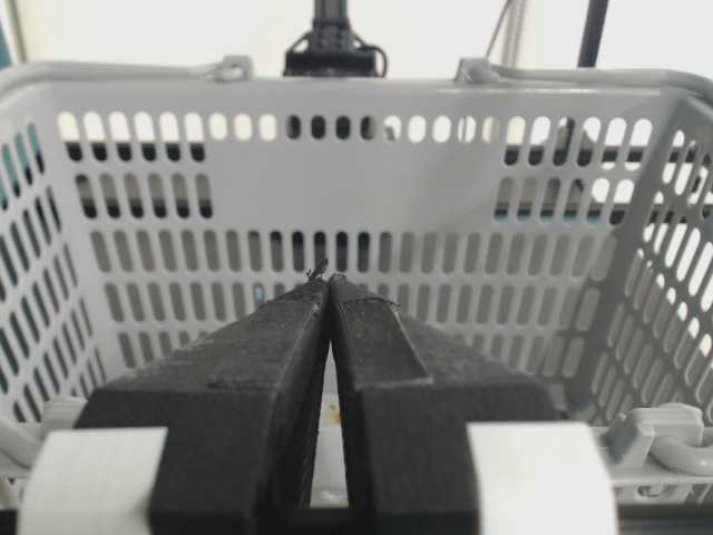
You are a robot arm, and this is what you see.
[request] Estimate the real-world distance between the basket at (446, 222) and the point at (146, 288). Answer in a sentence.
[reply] The distance is about 229 millimeters.
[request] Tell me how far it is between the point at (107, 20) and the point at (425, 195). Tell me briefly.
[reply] roughly 732 millimeters
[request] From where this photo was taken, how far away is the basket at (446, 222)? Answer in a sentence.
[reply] That's 518 millimeters.
